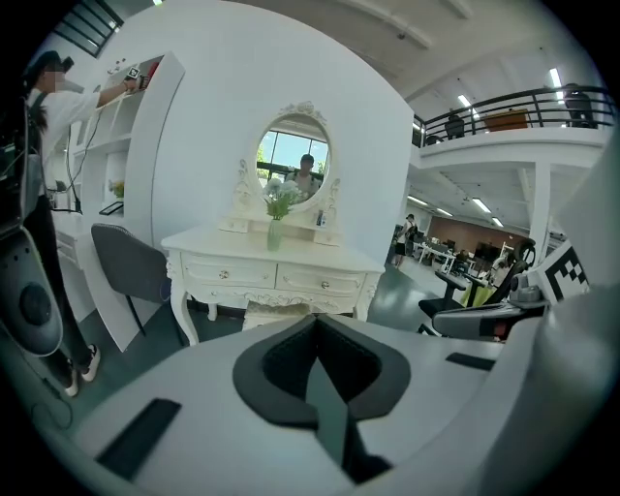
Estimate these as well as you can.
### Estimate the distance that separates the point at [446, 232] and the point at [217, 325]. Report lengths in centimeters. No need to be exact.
718 centimeters.

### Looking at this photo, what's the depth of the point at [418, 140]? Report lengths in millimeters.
2503 millimeters.

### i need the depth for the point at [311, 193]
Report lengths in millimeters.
897 millimeters.

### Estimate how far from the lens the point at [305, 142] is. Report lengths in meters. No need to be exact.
0.80 meters.

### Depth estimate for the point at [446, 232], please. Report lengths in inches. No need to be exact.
181 inches.

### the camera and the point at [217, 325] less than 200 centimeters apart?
Yes.

